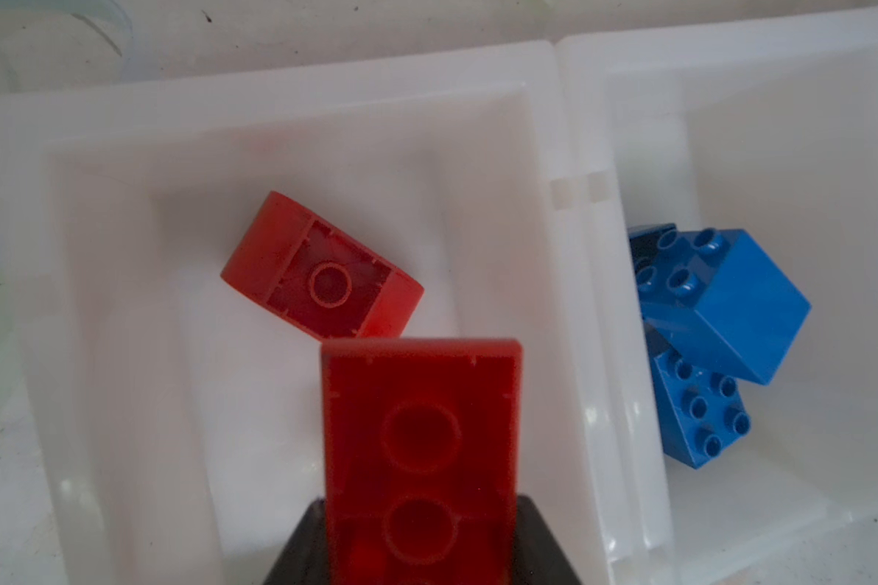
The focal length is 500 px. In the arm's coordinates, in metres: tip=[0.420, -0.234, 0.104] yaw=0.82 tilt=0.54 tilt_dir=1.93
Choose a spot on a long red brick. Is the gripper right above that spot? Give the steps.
Long red brick: at (419, 404)
Going straight down, the gripper lands at: (424, 530)
Gap right in the image ≈ -0.005 m
Gap up in the image ≈ 0.028 m
Image right, in the arm's axes = (cos(yaw), sin(yaw)) = (cos(0.82), sin(0.82)) = (0.682, 0.731)
Image up, in the arm's axes = (-sin(yaw), cos(yaw)) = (-0.731, 0.682)
Move = gap right × image right + gap up × image up = -0.005 × (0.682, 0.731) + 0.028 × (-0.731, 0.682) = (-0.024, 0.015) m
Target = tip + move = (0.420, -0.234) + (-0.024, 0.015) = (0.396, -0.219) m
Length of the move = √((-0.024)² + 0.015²) = 0.028 m
Lined up (within 0.02 m)? 0.028 ≥ 0.02, so no
